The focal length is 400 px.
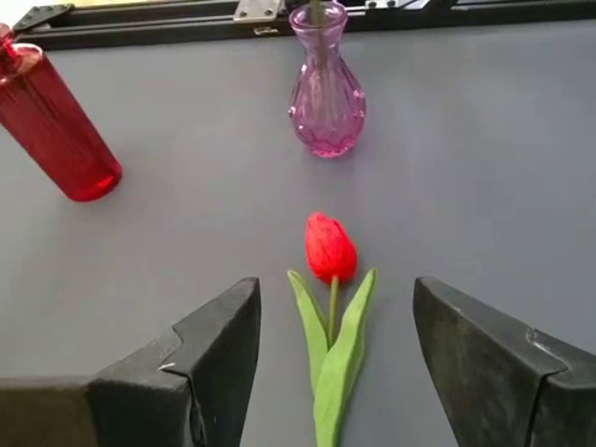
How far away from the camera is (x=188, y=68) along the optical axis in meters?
0.440

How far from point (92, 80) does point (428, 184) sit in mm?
383

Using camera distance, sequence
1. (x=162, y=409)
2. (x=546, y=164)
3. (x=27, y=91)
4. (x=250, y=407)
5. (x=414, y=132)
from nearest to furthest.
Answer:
(x=162, y=409), (x=250, y=407), (x=27, y=91), (x=546, y=164), (x=414, y=132)

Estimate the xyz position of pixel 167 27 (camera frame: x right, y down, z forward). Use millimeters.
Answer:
(-154, -230, 473)

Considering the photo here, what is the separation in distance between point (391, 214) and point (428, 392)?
0.124m

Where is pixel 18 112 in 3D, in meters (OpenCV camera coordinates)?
(-0.188, -0.075, 0.269)

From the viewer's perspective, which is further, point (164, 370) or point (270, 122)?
point (270, 122)

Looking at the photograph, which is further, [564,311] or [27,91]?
[27,91]

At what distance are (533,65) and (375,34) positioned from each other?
161 mm

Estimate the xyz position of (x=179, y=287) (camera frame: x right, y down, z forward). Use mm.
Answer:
(-82, 44, 276)

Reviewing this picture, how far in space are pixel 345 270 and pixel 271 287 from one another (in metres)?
0.052

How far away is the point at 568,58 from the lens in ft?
1.225

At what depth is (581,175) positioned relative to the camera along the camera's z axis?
29.3 cm

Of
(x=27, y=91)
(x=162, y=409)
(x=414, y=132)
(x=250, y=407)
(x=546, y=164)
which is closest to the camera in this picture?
(x=162, y=409)

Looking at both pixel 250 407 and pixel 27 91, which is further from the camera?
pixel 27 91

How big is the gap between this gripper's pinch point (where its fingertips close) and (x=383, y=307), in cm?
15.0

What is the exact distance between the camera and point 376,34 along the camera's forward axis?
1.434ft

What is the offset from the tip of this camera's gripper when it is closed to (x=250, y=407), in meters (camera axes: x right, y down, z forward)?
(-0.037, 0.083, 0.114)

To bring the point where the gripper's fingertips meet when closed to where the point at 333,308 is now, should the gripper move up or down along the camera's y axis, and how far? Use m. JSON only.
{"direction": "down", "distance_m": 0.031}

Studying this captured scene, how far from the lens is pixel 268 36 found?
0.458m

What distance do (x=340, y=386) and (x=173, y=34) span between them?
44.1cm

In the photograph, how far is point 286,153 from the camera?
1.125 feet

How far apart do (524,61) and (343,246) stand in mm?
282

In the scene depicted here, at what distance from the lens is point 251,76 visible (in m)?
0.416

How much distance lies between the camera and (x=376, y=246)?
27.7cm

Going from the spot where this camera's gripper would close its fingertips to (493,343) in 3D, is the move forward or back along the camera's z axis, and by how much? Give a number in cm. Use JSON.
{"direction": "back", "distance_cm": 4.1}

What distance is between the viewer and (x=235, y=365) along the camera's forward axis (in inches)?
3.14
